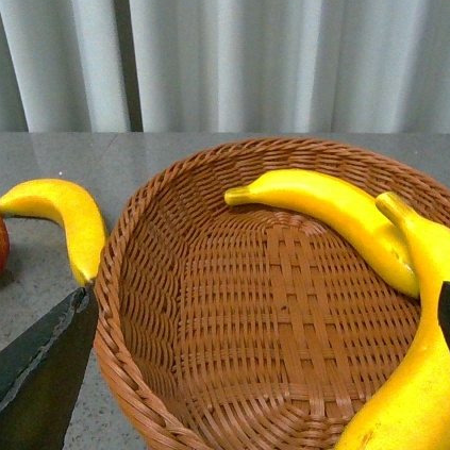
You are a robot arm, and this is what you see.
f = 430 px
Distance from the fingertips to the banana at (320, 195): 27.9 centimetres.
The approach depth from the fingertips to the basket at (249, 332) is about 12.2 centimetres.
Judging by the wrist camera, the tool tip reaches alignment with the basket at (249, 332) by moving down.
